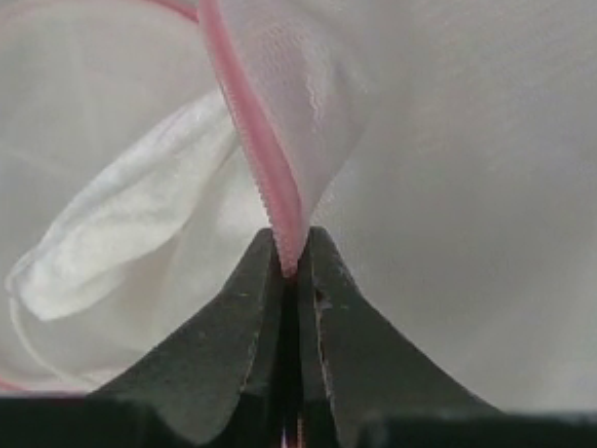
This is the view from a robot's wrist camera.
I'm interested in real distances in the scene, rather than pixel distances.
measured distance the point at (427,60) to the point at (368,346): 0.193 m.
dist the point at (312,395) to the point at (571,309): 0.195 m.
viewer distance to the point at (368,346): 0.094 m.
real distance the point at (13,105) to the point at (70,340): 0.099 m.
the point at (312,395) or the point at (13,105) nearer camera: The point at (312,395).
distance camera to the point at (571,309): 0.257 m.
